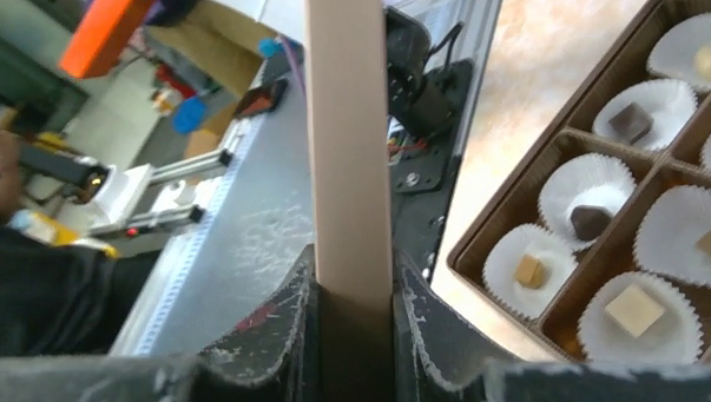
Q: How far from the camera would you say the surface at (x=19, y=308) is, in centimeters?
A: 97.2 centimeters
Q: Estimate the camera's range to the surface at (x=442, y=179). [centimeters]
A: 56.4 centimeters
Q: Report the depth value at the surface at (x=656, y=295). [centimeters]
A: 34.0 centimeters
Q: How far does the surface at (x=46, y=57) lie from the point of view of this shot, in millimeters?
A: 4340 millimeters
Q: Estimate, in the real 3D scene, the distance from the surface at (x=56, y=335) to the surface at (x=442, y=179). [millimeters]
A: 850 millimeters
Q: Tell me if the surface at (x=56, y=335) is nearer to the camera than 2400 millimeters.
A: yes
